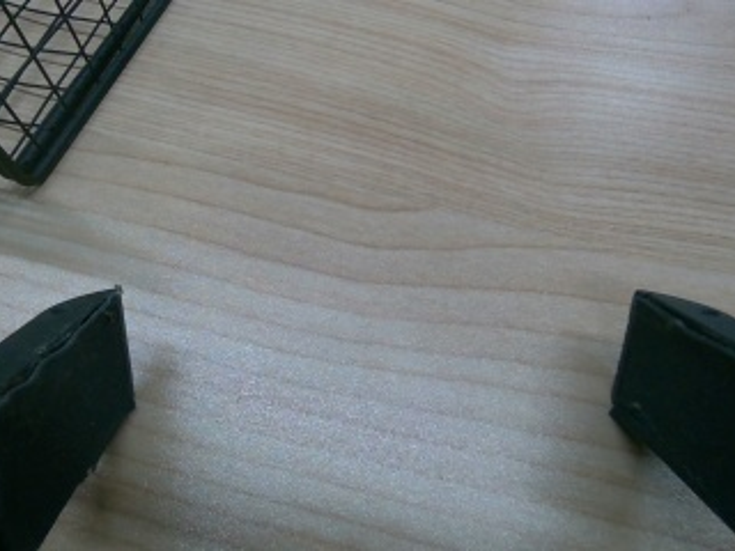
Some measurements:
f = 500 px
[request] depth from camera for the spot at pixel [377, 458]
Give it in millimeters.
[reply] 91 millimeters
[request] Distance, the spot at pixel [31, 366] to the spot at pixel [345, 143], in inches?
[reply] 3 inches
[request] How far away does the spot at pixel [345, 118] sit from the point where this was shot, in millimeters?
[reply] 127 millimeters
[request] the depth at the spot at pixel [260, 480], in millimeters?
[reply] 87 millimeters
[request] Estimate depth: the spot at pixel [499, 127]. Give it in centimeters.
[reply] 13 centimeters
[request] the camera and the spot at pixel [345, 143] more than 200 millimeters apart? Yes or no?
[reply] no
